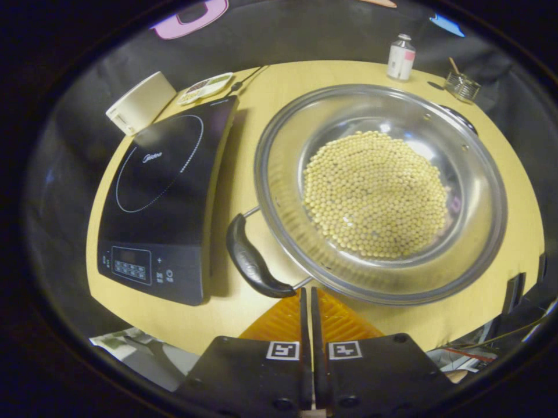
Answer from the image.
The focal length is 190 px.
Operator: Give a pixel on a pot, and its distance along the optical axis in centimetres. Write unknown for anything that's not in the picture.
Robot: x=381, y=190, 19.3 cm
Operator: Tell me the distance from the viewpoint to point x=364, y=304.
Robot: 16.4 cm
